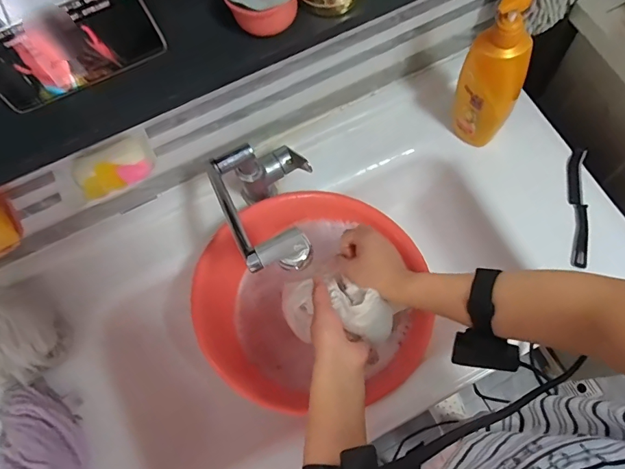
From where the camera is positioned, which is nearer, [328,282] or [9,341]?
[328,282]

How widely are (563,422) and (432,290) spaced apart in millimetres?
177

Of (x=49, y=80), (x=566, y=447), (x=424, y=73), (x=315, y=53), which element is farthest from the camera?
(x=424, y=73)

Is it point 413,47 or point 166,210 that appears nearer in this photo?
point 413,47

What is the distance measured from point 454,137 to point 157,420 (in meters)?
0.701

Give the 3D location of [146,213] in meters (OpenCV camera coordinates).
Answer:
(-0.292, -0.034, 0.808)

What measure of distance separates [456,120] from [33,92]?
1.913 feet

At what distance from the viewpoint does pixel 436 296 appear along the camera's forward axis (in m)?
0.443

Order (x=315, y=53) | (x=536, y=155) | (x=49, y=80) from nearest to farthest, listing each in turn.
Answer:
(x=49, y=80) < (x=315, y=53) < (x=536, y=155)

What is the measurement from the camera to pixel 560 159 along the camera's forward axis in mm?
693

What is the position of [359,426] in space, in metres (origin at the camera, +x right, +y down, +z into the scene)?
(0.050, 0.198, 0.418)

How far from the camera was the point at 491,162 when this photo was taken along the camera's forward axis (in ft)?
2.401

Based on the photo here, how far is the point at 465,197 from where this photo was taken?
28.59 inches

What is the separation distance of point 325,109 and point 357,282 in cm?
35.9

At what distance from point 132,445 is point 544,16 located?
3.050 feet

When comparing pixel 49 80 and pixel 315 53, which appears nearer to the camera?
pixel 49 80

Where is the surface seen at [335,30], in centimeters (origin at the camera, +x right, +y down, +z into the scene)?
(3.2, -24.3, 53.2)

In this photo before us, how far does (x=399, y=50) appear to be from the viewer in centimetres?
70.6

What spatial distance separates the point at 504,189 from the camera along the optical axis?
2.368 feet

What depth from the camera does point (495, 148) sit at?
73.0 cm

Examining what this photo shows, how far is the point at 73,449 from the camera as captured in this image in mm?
619

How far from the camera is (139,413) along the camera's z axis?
69.6cm

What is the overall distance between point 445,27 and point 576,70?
0.793 feet
